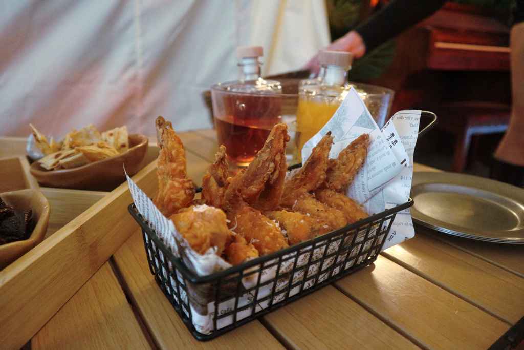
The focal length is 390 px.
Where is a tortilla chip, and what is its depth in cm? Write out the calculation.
Location: (97, 151)
Edges: (74, 150), (117, 151)
Size in pixels = √((117 - 74)² + (151 - 150)²) = 43 px
Real size ≈ 4.8 cm
Distance = focal length · real size / size in pixels = 390 · 4.8 / 43 = 43.5 cm
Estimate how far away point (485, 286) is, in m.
0.339
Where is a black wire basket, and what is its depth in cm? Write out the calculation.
Location: (266, 272)
Edges: (170, 302), (413, 203)
Size in pixels = √((413 - 170)² + (302 - 203)²) = 262 px
Real size ≈ 19.4 cm
Distance = focal length · real size / size in pixels = 390 · 19.4 / 262 = 28.9 cm
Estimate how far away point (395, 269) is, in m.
0.360
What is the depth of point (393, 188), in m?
0.343
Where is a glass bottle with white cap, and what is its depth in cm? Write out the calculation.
Location: (245, 108)
Edges: (238, 166), (255, 46)
Size in pixels = √((255 - 238)² + (166 - 46)²) = 121 px
Real size ≈ 16.6 cm
Distance = focal length · real size / size in pixels = 390 · 16.6 / 121 = 53.5 cm
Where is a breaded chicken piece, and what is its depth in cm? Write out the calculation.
Location: (172, 172)
Edges: (162, 117), (176, 212)
Size in pixels = √((176 - 162)² + (212 - 117)²) = 96 px
Real size ≈ 7.8 cm
Distance = focal length · real size / size in pixels = 390 · 7.8 / 96 = 31.7 cm
